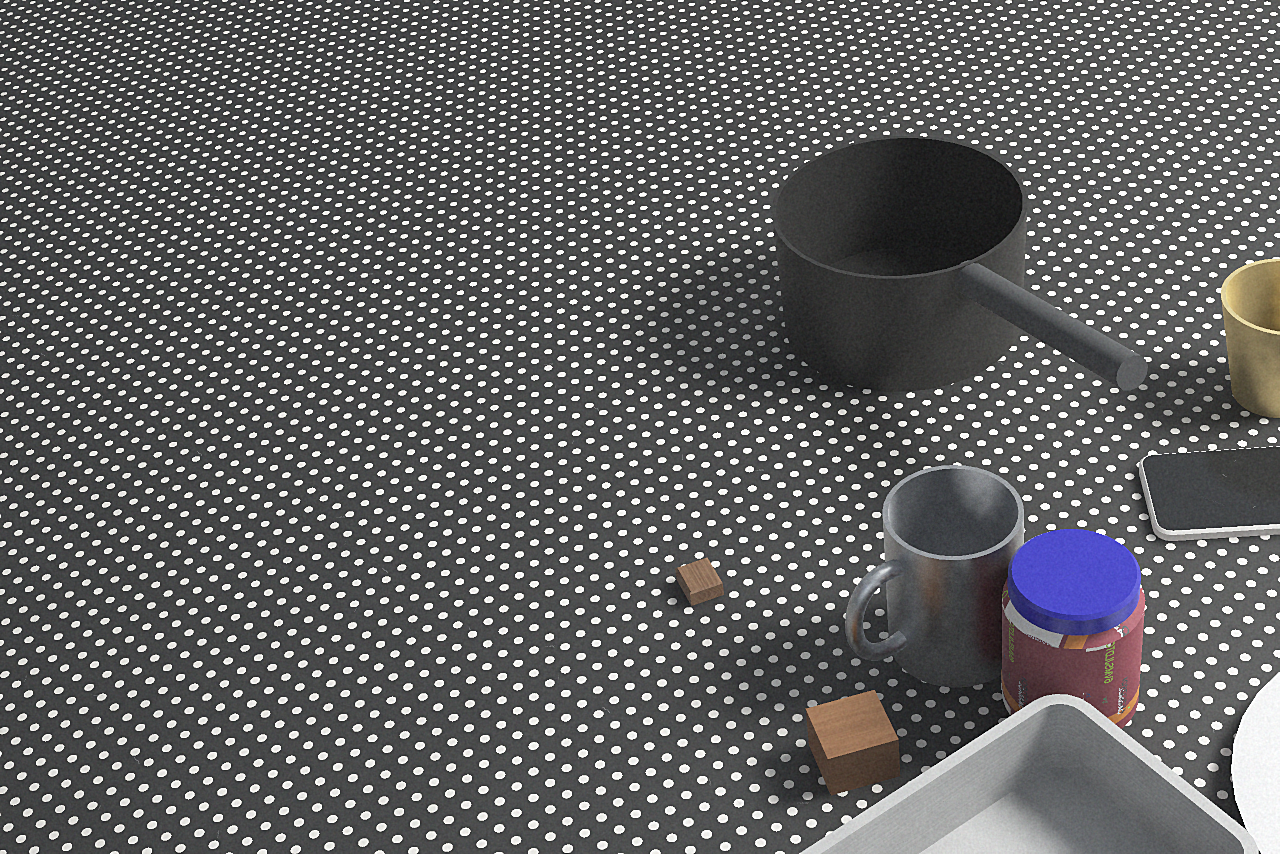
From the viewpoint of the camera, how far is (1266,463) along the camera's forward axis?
1.21 metres

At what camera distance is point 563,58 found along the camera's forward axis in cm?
171.6

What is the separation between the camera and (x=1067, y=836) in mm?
1022

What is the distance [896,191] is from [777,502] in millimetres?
286

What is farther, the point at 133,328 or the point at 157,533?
the point at 133,328

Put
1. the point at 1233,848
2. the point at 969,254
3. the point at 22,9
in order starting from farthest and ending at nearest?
the point at 22,9, the point at 969,254, the point at 1233,848

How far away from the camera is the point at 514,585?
121.7 cm

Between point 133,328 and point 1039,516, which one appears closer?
point 1039,516

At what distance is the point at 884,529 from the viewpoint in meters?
1.08

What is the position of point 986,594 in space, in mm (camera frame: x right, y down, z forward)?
(188, 91, 1068)

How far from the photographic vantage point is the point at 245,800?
110.9 centimetres

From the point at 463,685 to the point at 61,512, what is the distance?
0.34 meters

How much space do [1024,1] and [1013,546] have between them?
782mm

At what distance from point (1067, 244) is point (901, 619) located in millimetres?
432

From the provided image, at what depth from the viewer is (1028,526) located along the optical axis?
1205 millimetres

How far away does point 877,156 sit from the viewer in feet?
4.56

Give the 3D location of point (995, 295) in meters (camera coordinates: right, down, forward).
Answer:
(0.221, -0.082, 1.224)
